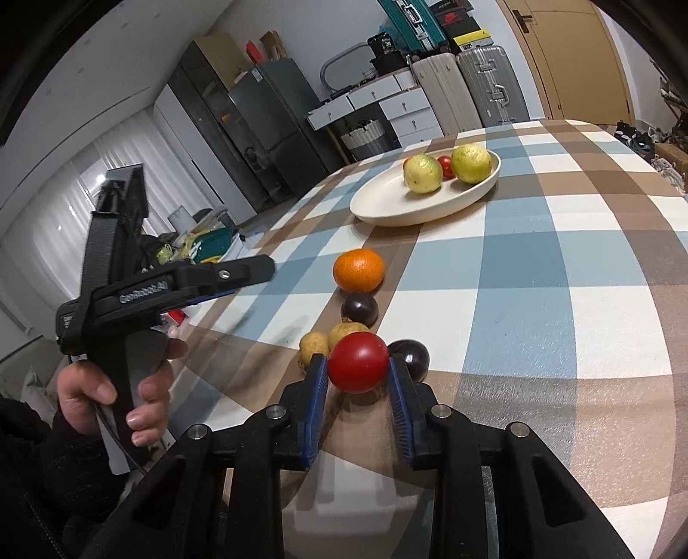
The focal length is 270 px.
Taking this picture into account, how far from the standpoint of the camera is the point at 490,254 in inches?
7.25

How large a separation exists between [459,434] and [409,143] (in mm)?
2075

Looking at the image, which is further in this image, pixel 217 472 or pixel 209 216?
pixel 209 216

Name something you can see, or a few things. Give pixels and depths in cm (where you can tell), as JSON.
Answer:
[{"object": "yellow lemon", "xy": [422, 173], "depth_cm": 27.2}, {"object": "dark purple fruit", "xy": [359, 309], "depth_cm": 18.3}, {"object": "red tomato", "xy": [358, 363], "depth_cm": 11.4}, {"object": "cream plate", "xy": [386, 214]}, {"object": "green-yellow lemon", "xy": [471, 164], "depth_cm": 23.9}]

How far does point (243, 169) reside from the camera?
2.60m

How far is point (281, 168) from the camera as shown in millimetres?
2297

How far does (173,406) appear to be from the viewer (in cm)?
24.0

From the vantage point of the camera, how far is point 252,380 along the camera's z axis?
210 mm

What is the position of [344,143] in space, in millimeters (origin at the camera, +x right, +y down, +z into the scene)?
(-108, -1357, 2038)

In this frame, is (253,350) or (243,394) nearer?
(243,394)

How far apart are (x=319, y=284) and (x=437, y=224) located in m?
0.14

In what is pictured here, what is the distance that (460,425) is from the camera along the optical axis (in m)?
0.07

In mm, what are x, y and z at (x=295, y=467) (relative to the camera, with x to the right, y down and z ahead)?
(-18, 49, 64)

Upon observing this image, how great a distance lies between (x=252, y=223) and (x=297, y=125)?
1.60 metres

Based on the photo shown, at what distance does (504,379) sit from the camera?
0.12m

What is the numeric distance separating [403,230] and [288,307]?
144 millimetres

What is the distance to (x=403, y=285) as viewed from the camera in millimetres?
207

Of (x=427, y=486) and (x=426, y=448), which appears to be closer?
(x=426, y=448)
